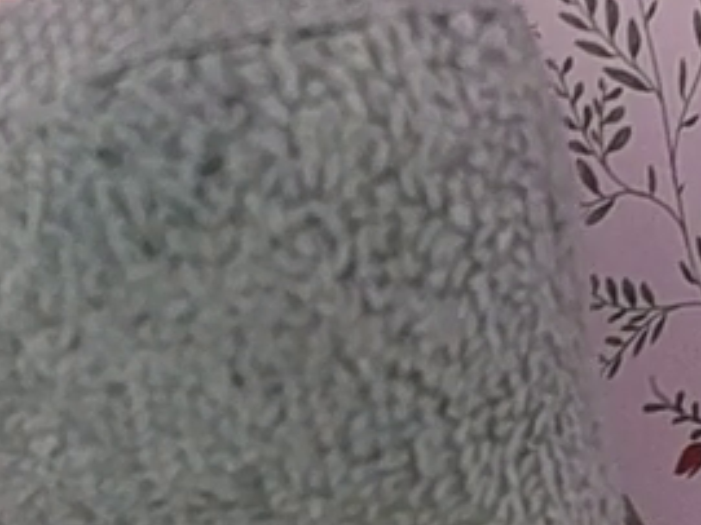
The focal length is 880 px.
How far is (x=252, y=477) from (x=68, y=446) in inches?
0.49

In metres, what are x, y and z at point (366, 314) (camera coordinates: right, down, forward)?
(0.001, 0.003, 0.056)

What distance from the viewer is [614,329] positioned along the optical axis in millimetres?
192

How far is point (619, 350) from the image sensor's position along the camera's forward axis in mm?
193

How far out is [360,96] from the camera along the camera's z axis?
55 mm

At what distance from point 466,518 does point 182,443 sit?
20 millimetres

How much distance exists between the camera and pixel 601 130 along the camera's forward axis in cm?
18.5

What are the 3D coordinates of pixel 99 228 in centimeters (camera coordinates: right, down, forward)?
(-1.5, -0.2, 5.3)

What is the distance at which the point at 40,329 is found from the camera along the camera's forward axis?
53 millimetres

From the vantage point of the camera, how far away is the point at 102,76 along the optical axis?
5.3 cm

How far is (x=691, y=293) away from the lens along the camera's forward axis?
0.642 feet

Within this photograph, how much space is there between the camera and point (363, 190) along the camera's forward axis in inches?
2.17

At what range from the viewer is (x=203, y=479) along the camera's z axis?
0.185 feet

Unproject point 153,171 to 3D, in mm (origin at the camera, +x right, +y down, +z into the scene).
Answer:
(-12, -6, 53)
